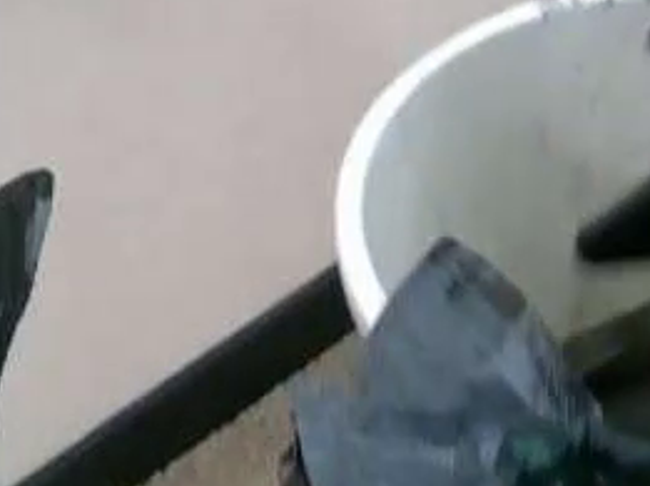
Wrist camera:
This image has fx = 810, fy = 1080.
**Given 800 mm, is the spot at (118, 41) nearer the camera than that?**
Yes.

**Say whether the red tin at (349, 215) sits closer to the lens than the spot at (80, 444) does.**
I can't see the red tin here.

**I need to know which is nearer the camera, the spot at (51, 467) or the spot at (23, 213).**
The spot at (23, 213).

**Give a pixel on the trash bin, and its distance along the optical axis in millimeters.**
(479, 123), 388 mm

